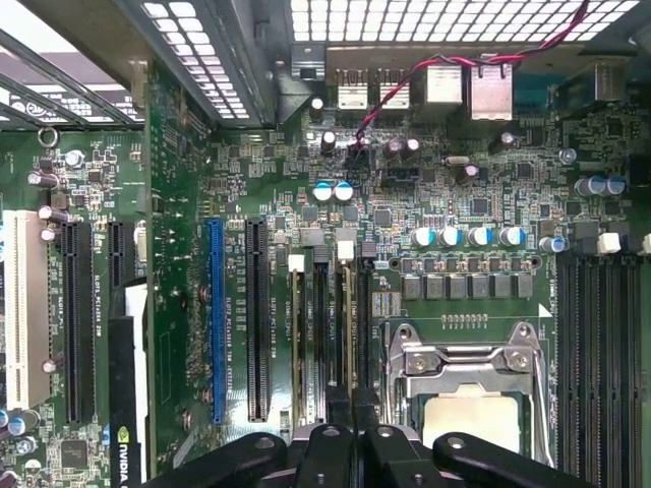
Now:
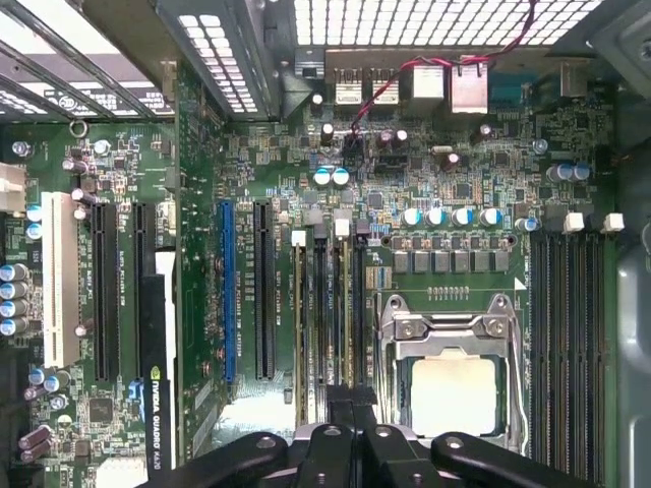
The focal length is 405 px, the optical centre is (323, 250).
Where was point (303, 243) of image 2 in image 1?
[301, 267]
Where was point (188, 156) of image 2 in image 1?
[163, 173]
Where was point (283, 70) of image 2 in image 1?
[278, 71]
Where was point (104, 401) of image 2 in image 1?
[77, 443]
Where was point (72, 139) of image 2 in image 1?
[41, 149]
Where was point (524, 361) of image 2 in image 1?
[550, 397]
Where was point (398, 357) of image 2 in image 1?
[408, 394]
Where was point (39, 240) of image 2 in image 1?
[2, 264]
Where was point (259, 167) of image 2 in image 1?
[252, 180]
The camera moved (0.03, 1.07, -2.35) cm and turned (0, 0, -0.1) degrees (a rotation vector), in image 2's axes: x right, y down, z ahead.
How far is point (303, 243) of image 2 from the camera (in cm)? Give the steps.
Same point in image 1: (301, 267)
Lens distortion: small
Without the rotation = (301, 267) rotated by (0, 0, 0.1) degrees = (301, 267)
Shift in y = 267 − 243 = 24 px
Pixels from centre = 267 − 250 = 17 px
Depth = (focal length × move down − pixels from centre × move ahead) ÷ shift = (405 × 1.07 − 17 × (-2.35)) ÷ 24 = (433.35 − (-39.95)) ÷ 24 = 473.3 ÷ 24 = 19.7 cm
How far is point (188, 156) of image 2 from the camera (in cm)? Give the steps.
Same point in image 1: (163, 173)
Lens distortion: small
Without the rotation = (163, 173) rotated by (0, 0, 0.1) degrees = (163, 173)
Shift in x = 163 − 188 = -25 px
Pixels from centre = 163 − 323 = -160 px
Depth = (focal length × move right − pixels from centre × move ahead) ÷ shift = (405 × 0.03 − (-160) × (-2.35)) ÷ (-25) = (12.15 − 376) ÷ (-25) = -363.85 ÷ (-25) = 14.6 cm
